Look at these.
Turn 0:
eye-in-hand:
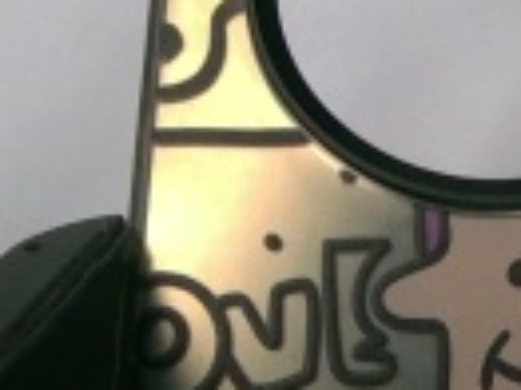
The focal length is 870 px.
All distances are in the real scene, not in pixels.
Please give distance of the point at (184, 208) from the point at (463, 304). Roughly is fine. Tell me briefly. Best guess: 3 cm.
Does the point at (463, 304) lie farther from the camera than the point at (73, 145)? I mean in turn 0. No
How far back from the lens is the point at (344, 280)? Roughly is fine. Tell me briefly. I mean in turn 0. 9 cm.
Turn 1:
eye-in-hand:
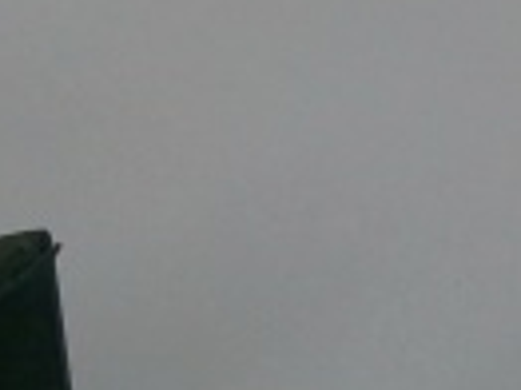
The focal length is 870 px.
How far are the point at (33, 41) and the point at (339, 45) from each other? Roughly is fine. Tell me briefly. Approximately 10 cm.
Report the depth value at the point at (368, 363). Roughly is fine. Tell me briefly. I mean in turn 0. Its depth is about 8 cm.
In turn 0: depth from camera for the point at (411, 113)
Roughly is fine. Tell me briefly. It's roughly 24 cm from the lens.
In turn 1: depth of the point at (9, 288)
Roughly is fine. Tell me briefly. The point at (9, 288) sits about 8 cm away.
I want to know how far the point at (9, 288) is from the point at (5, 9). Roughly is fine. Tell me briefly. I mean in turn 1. Straight line: 25 cm.
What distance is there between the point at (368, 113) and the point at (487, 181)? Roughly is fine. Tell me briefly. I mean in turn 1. approx 4 cm
